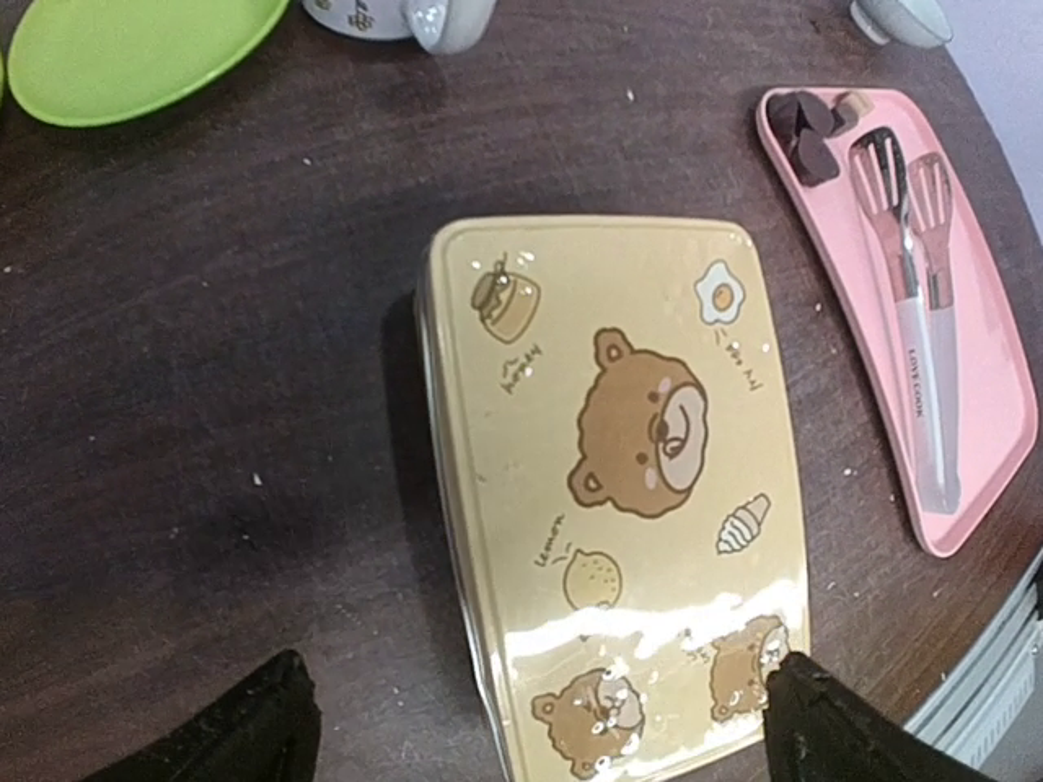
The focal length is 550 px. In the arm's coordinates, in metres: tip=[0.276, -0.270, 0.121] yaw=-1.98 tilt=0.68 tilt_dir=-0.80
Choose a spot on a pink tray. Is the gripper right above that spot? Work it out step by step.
Pink tray: pixel (998, 398)
Going straight down, the gripper lands at: (483, 632)
Error right in the image ≈ 0.400 m
Error up in the image ≈ 0.106 m
Image right, in the arm's axes = (cos(yaw), sin(yaw)) = (cos(-1.98), sin(-1.98)) = (-0.398, -0.917)
Image up, in the arm's axes = (-sin(yaw), cos(yaw)) = (0.917, -0.398)
Move = error right × image right + error up × image up = 0.400 × (-0.398, -0.917) + 0.106 × (0.917, -0.398) = (-0.062, -0.409) m
Goal = tip + move = (0.276, -0.270) + (-0.062, -0.409) = (0.214, -0.679) m
Length of the move = √((-0.062)² + (-0.409)²) = 0.414 m
Lined up (within 0.02 m)? 0.414 ≥ 0.02, so no
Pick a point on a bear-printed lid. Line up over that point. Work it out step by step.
Bear-printed lid: pixel (607, 383)
Going straight down, the gripper lands at: (483, 632)
Error right in the image ≈ 0.034 m
Error up in the image ≈ 0.072 m
Image right, in the arm's axes = (cos(yaw), sin(yaw)) = (cos(-1.98), sin(-1.98)) = (-0.398, -0.917)
Image up, in the arm's axes = (-sin(yaw), cos(yaw)) = (0.917, -0.398)
Move = error right × image right + error up × image up = 0.034 × (-0.398, -0.917) + 0.072 × (0.917, -0.398) = (0.052, -0.060) m
Goal = tip + move = (0.276, -0.270) + (0.052, -0.060) = (0.328, -0.330) m
Length of the move = √(0.052² + (-0.060)²) = 0.079 m
Already lined up (within 0.02 m)? 0.079 ≥ 0.02, so no
